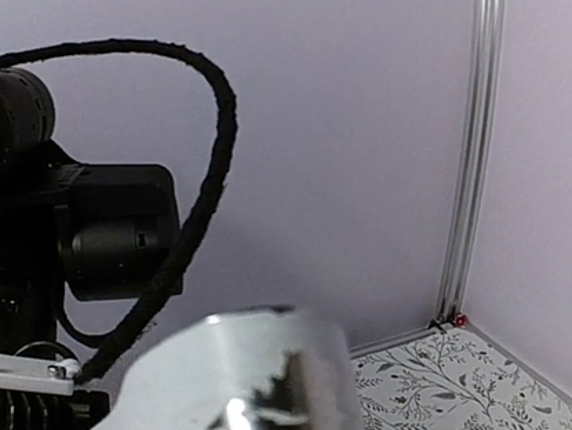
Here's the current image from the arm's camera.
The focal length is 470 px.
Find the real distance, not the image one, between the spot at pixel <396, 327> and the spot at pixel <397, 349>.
100 mm
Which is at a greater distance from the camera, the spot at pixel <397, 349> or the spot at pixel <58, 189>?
the spot at pixel <397, 349>
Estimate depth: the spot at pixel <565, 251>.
548 mm
